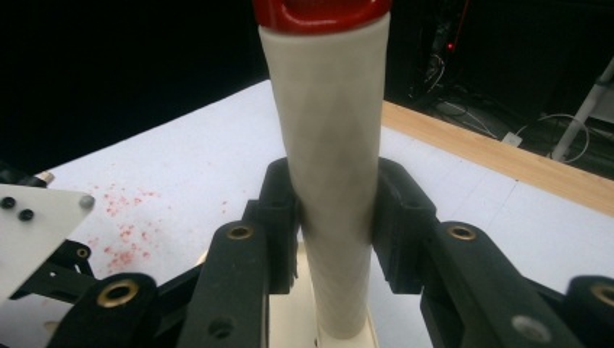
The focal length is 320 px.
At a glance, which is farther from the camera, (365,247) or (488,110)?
(488,110)

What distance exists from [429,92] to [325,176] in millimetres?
1855

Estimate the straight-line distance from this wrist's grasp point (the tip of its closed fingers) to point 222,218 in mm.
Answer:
207

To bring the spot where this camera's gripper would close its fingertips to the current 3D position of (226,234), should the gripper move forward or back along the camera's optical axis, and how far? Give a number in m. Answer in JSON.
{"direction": "back", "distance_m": 0.042}

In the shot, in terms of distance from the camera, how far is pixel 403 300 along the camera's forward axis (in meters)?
0.230

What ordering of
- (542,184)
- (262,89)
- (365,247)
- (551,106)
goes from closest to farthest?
(365,247) → (542,184) → (262,89) → (551,106)

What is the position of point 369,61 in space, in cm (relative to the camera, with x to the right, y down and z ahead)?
(1.2, -2.2, 6.1)

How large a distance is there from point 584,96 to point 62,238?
1.711 meters

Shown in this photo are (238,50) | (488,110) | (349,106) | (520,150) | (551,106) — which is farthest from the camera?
(488,110)

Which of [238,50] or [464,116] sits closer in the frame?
[238,50]

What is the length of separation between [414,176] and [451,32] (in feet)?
5.604

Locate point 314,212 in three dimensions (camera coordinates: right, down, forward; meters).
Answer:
(0.002, 0.010, 0.085)

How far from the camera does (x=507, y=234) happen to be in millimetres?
276

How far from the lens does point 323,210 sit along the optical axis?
83 mm

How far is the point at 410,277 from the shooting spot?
0.080 metres

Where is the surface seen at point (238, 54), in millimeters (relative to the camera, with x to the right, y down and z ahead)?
(-246, -430, 1133)

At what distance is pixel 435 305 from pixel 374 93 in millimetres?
49

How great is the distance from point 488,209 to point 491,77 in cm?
164.9

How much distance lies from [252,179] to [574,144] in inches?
60.57

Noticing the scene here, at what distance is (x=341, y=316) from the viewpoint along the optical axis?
0.130 metres

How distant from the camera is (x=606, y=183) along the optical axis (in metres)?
0.351

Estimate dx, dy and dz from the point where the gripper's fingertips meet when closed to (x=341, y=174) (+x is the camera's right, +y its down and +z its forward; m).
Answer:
(-0.001, -0.006, -0.037)

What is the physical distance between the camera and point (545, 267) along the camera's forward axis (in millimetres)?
250

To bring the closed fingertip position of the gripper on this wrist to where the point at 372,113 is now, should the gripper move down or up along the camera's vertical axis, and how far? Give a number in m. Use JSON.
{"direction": "up", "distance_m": 0.020}

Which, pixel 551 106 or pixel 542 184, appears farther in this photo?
pixel 551 106

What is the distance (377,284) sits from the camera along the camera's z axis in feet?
0.787

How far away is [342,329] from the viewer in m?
0.144
